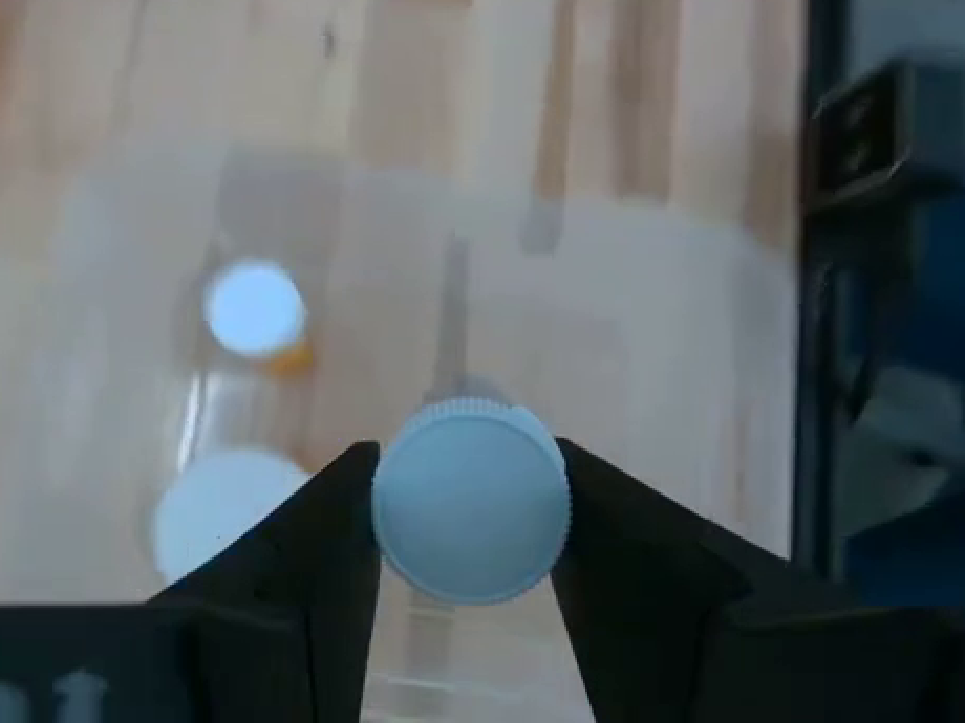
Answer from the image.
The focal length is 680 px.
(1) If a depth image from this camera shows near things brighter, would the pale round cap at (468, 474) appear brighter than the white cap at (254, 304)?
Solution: yes
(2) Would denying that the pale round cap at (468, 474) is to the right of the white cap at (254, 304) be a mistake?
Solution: yes
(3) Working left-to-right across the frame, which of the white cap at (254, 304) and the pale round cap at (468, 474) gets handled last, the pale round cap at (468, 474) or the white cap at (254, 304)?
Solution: the pale round cap
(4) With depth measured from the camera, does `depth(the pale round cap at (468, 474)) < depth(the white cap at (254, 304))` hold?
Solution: yes
